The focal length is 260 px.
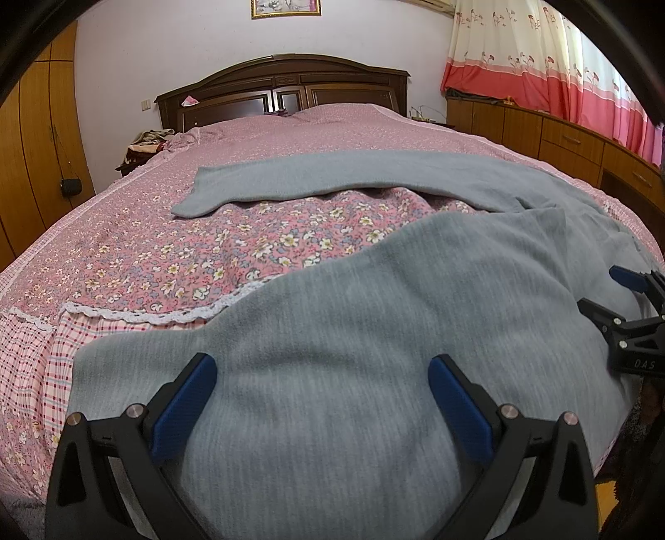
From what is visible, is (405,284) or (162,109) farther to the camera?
(162,109)

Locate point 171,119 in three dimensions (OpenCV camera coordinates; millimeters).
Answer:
(-1123, -1202, 1372)

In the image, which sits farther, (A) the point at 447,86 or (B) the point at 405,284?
(A) the point at 447,86

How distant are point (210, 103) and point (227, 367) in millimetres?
1997

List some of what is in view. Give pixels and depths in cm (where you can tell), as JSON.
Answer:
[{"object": "dark wooden headboard", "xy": [283, 87], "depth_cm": 146.1}, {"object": "bedside table", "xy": [129, 167], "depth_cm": 120.4}, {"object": "pink floral bed", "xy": [166, 249]}]

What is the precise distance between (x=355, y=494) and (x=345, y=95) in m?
2.134

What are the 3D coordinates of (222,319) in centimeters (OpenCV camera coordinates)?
(-5.1, 2.0, 12.3)

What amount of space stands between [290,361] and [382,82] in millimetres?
2256

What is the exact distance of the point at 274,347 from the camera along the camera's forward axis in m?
0.112

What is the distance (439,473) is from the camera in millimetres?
65

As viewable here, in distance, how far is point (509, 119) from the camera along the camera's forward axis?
4.071ft

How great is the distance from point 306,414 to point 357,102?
212.0 centimetres

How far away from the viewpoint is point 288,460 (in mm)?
76

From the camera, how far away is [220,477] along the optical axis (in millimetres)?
67

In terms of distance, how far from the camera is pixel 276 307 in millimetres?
124

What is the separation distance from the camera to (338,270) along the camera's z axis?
137mm

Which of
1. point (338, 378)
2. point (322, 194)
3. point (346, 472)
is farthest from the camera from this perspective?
point (322, 194)

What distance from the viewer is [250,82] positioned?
139.6 cm
